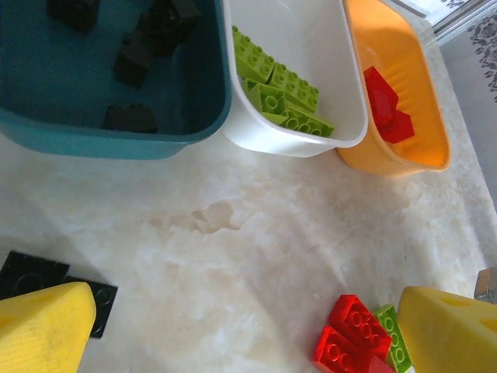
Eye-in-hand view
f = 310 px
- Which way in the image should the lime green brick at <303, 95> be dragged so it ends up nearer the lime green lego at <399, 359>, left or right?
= right
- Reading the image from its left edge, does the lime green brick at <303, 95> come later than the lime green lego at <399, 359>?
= no
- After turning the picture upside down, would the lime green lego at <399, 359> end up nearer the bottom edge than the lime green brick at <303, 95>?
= no
